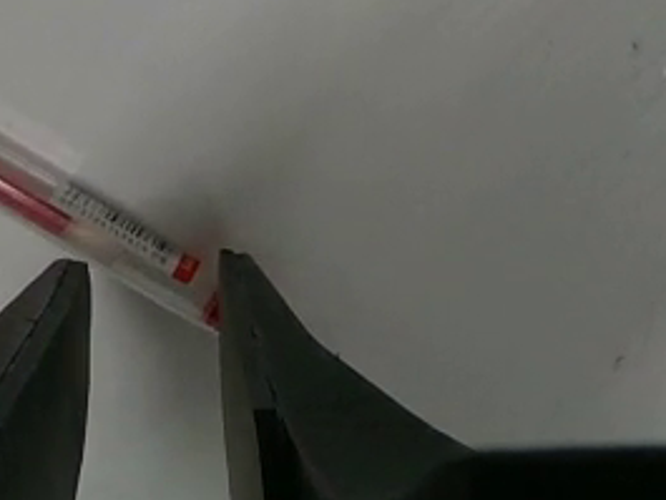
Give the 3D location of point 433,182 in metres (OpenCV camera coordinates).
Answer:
(0.014, -0.010, 0.149)

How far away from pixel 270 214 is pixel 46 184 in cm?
3.7

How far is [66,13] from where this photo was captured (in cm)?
14.3

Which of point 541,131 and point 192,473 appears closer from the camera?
point 541,131

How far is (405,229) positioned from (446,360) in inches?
0.93

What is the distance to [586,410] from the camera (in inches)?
6.49

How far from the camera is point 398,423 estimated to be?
8.8 centimetres

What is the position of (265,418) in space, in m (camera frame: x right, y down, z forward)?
(-0.006, 0.014, 0.088)

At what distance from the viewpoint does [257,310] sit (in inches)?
4.64

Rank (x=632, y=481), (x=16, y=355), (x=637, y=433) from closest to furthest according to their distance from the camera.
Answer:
1. (x=632, y=481)
2. (x=16, y=355)
3. (x=637, y=433)

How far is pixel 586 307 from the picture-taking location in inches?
6.14

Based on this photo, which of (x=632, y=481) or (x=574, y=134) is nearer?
(x=632, y=481)

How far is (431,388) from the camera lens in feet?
0.547

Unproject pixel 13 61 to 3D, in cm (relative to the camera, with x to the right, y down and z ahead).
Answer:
(-4.9, -2.9, 14.7)

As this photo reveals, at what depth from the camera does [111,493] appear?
0.617 feet

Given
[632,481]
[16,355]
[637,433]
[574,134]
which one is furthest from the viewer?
[637,433]

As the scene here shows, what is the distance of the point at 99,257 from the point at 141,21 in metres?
0.041

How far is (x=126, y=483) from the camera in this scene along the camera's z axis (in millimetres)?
186

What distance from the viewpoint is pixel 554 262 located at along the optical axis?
0.502ft

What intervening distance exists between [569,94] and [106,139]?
0.225 feet

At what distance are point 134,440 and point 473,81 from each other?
9.0cm

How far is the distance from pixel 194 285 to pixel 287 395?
0.071 metres
